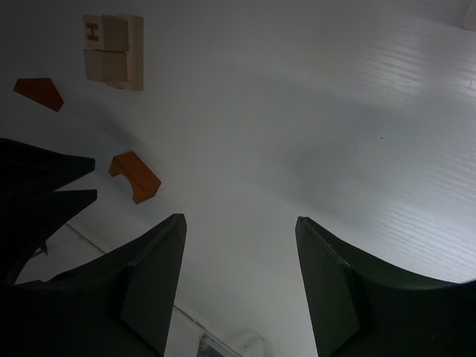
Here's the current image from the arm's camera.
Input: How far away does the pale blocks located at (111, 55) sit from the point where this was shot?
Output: 296 mm
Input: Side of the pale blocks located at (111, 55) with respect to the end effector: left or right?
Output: left
